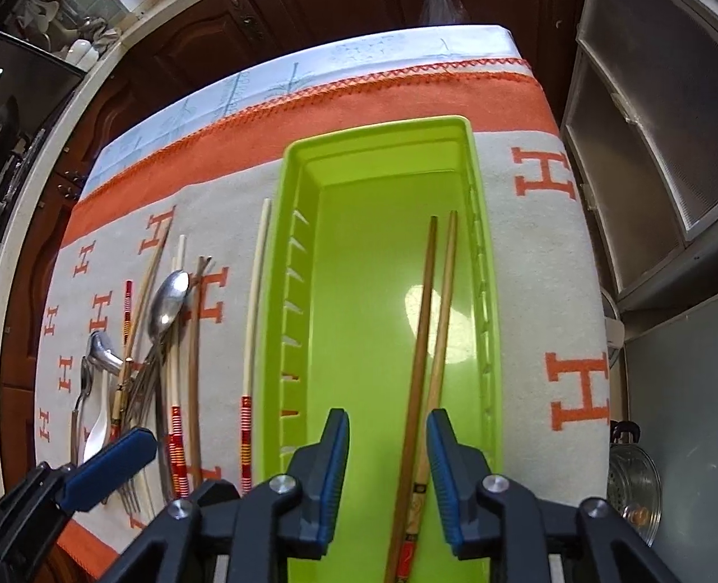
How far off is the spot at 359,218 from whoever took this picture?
about 22.9 cm
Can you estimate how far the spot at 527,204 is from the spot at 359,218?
about 11.3 cm
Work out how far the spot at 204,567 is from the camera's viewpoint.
about 5.7 cm
